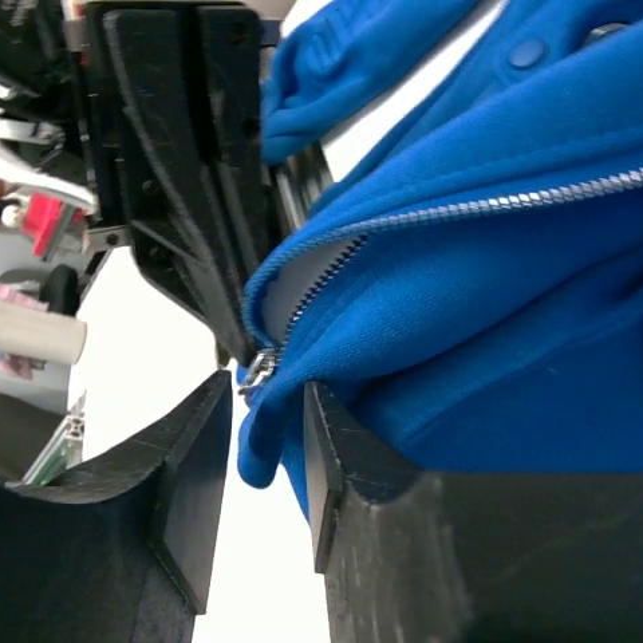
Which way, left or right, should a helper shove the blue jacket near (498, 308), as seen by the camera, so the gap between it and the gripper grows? Right.
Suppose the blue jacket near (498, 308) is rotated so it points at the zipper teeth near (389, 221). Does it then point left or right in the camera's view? Left.
